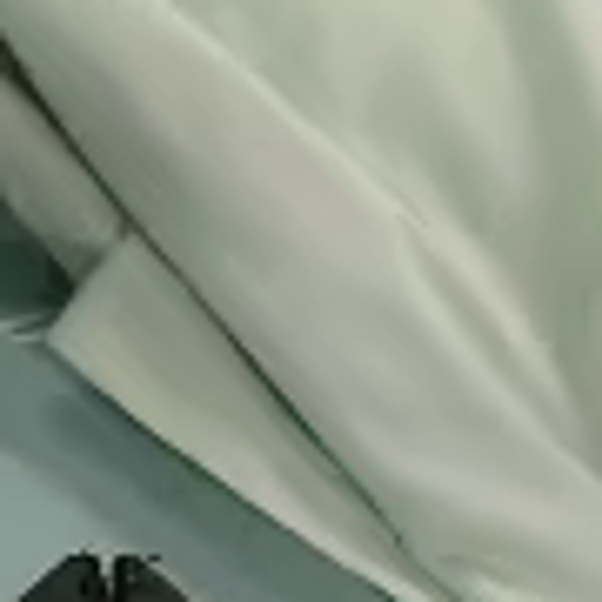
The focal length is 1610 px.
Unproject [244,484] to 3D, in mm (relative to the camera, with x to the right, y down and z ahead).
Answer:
(-14, 45, 390)

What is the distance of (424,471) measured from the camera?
0.401 meters

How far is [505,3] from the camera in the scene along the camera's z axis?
1.592 ft

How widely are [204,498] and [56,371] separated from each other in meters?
0.052

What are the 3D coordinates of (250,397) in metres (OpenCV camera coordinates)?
(-0.012, 0.024, 0.392)

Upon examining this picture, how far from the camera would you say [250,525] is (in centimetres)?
40.4

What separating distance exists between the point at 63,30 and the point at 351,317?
3.77 inches

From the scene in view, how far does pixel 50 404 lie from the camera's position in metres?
0.367

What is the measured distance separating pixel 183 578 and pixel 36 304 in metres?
0.075

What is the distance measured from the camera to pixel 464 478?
0.407 m

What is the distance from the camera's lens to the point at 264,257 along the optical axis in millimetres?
368

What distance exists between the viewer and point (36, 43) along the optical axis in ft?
1.130

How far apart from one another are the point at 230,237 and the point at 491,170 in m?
0.129

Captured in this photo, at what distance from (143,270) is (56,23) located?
6.2cm

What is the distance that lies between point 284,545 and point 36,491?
77mm

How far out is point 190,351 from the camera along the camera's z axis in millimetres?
381

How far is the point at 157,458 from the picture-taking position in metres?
0.387

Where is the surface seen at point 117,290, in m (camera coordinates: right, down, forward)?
(-0.042, -0.002, 0.369)
